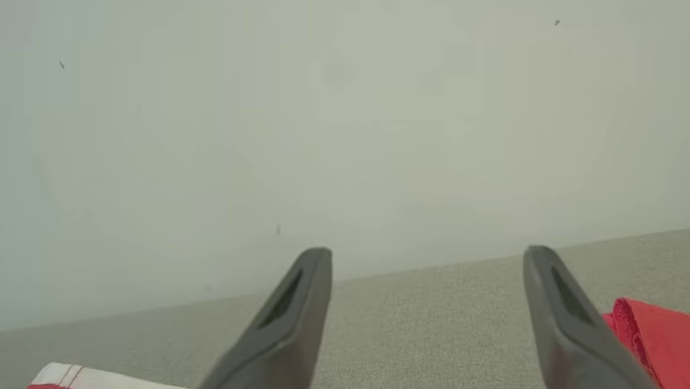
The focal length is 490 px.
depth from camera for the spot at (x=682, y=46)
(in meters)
Approximately 0.480 meters
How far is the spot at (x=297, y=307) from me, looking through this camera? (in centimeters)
Approximately 9.0 centimeters
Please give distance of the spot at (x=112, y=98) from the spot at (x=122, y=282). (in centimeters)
Approximately 24.1 centimeters
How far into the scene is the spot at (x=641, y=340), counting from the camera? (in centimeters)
Approximately 23.7 centimeters
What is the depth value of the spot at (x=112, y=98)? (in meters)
Approximately 0.610 meters
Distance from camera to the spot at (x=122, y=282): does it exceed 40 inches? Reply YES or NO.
NO
